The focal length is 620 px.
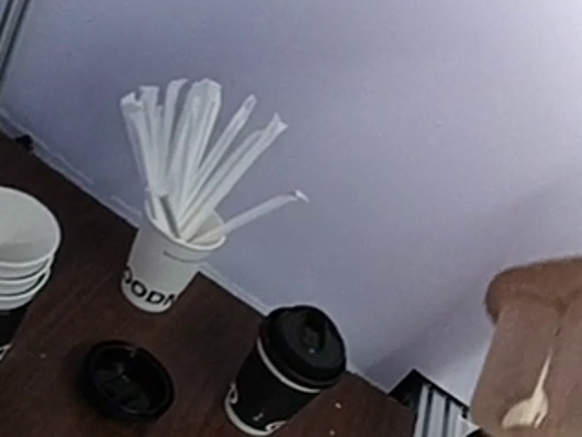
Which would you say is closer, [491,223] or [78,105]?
[491,223]

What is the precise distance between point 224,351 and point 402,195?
0.270m

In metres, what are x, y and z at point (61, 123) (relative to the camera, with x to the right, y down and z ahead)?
(-0.310, -0.130, 0.791)

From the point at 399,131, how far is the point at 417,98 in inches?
1.72

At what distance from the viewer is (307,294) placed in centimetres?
79.3

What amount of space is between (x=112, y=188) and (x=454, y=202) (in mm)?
439

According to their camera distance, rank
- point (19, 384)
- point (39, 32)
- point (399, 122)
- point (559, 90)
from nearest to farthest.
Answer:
point (19, 384) → point (559, 90) → point (399, 122) → point (39, 32)

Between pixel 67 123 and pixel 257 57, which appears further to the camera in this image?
pixel 67 123

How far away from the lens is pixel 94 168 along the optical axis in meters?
0.804

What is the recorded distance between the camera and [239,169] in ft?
2.041

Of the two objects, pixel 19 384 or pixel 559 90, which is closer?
pixel 19 384

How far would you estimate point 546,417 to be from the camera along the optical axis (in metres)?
0.171

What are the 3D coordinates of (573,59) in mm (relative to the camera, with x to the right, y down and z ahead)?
(303, -172, 602)

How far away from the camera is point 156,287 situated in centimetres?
62.3

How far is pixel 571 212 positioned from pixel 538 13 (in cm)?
22.9

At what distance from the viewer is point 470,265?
0.723 m

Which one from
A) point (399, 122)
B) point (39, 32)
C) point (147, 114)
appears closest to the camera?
point (147, 114)

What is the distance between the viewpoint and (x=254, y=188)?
756mm

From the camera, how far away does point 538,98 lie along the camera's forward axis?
62.9 cm

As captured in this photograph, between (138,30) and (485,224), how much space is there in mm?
475

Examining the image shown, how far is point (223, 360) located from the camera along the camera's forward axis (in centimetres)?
64.6

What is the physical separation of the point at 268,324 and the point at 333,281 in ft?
0.791

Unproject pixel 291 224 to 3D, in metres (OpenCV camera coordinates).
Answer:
(0.000, 0.008, 0.762)
